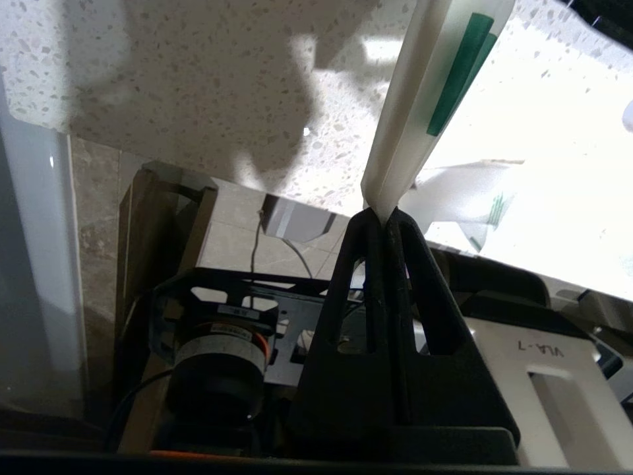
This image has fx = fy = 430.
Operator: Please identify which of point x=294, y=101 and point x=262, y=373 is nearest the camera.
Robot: Point x=294, y=101.
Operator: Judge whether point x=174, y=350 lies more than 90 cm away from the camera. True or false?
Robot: False.
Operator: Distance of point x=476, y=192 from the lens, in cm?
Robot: Approximately 25.5 cm.
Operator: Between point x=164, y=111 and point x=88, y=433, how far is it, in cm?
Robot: Approximately 146.7 cm.
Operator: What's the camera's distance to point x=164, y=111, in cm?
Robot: Approximately 24.5 cm.
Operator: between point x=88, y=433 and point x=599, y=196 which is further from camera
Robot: Point x=88, y=433.
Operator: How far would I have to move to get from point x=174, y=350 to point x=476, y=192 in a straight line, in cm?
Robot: Approximately 33.7 cm.
